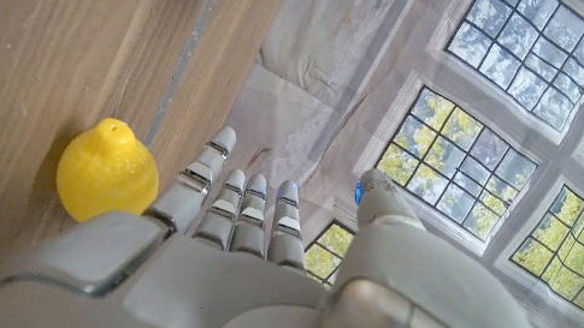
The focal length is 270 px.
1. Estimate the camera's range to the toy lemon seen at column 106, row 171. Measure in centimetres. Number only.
14.5
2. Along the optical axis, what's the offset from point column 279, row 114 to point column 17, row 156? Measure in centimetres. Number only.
-38.5
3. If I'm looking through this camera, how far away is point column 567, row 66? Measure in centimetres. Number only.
54.8
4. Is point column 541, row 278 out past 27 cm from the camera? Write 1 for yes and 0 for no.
1
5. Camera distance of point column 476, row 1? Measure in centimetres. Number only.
52.8
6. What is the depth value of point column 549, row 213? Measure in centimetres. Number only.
56.0
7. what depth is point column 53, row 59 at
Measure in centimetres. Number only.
12.6
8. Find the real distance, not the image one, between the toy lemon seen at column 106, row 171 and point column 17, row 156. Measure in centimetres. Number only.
4.1
